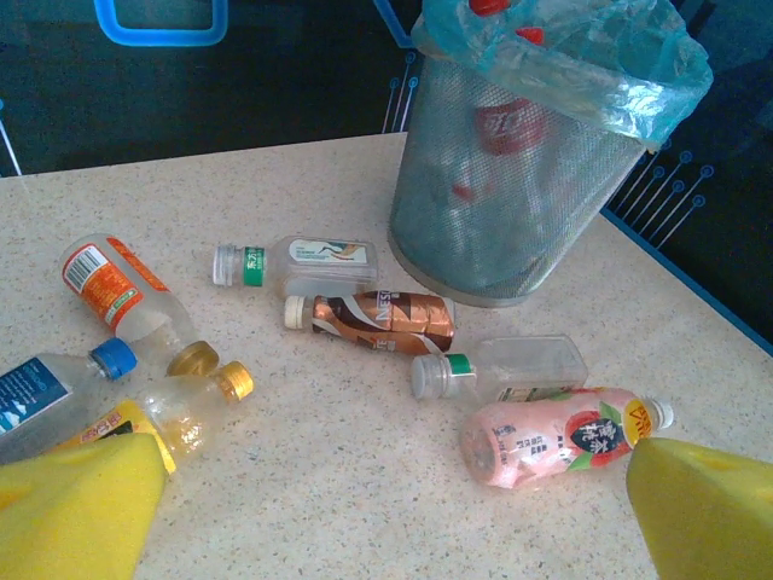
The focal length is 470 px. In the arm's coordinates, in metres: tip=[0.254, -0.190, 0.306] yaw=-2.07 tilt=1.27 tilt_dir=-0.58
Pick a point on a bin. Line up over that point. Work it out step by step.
Bin: pixel (507, 218)
Going straight down, the gripper lands: below the picture
Error right in the picture ≈ 0.160 m
Error up in the picture ≈ 0.344 m
Picture right, in the arm's axes = (cos(yaw), sin(yaw)) = (cos(-2.07), sin(-2.07)) = (-0.479, -0.878)
Picture up, in the arm's axes = (-sin(yaw), cos(yaw)) = (0.878, -0.479)
Move = error right × picture right + error up × picture up = 0.160 × (-0.479, -0.878) + 0.344 × (0.878, -0.479) = (0.225, -0.305) m
New position = tip + move = (0.254, -0.190) + (0.225, -0.305) = (0.479, -0.495) m
Length of the move = √(0.225² + (-0.305)²) = 0.379 m
Lined up already (within 0.02 m)? 0.379 ≥ 0.02, so no
